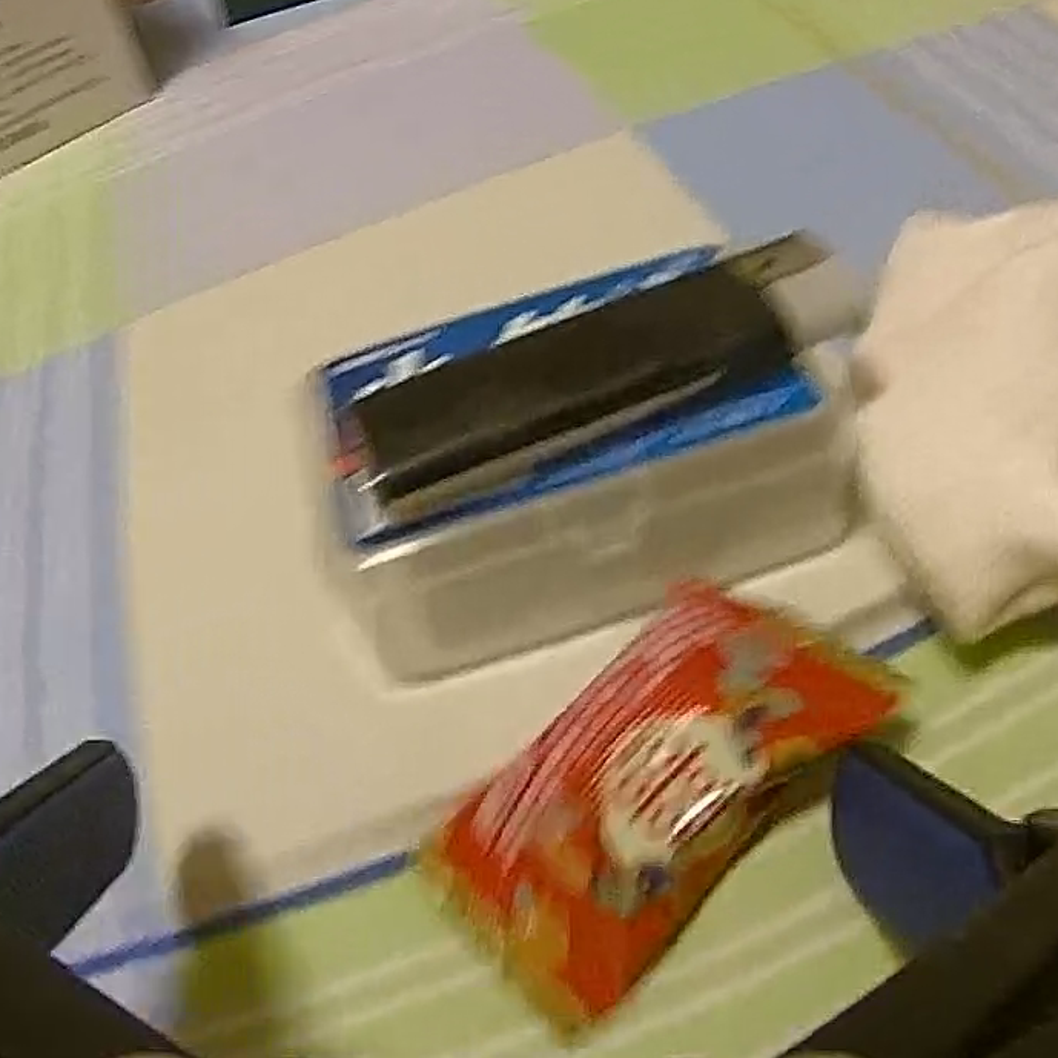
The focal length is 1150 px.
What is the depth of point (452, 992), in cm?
14.5
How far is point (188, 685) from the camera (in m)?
0.193
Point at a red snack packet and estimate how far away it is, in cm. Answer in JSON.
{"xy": [598, 842], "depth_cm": 14.3}
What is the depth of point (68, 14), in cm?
35.7
